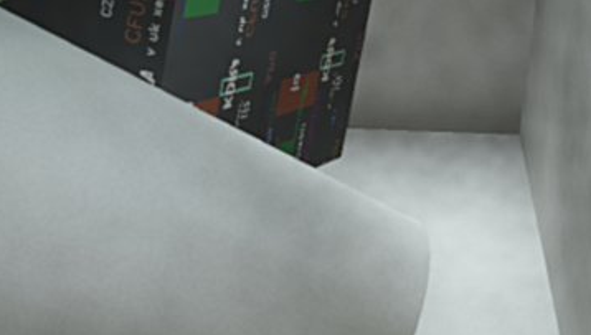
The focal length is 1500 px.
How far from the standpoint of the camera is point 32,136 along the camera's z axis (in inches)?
12.02

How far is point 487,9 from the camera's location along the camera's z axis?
21.48 inches

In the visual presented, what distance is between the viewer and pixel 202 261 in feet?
1.03

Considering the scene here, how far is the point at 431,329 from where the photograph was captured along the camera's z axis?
473mm

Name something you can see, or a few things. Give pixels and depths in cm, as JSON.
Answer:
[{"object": "cup", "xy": [137, 243], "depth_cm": 31.1}]

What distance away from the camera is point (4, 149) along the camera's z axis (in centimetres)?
30.2
